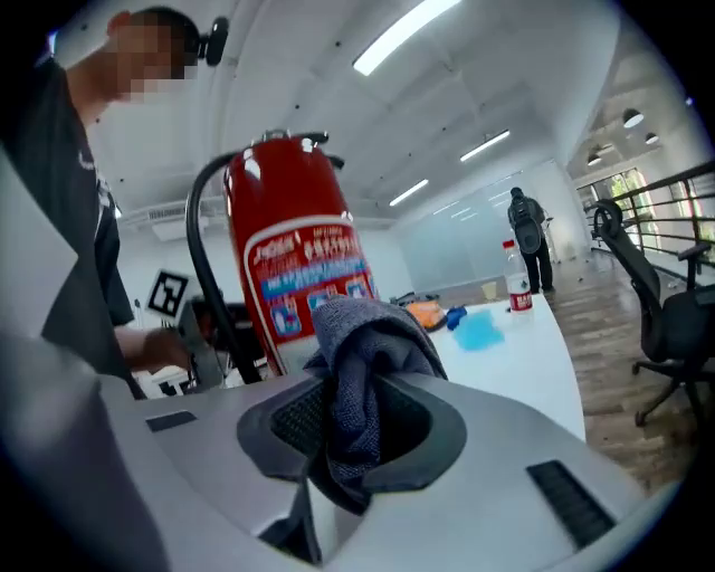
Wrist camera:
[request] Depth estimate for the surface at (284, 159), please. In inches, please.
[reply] It's roughly 4.6 in from the lens.
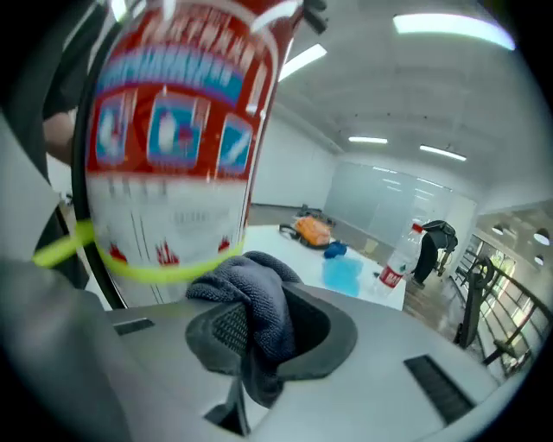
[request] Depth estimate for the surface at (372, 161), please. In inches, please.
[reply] It's roughly 145.5 in from the lens.
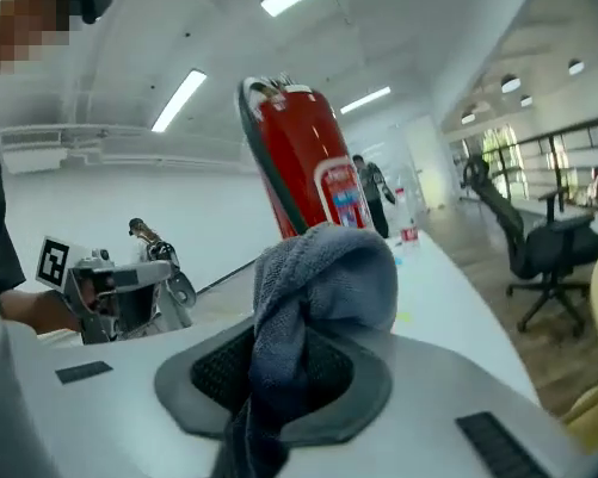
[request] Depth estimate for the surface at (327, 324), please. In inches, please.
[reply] It's roughly 3.5 in from the lens.
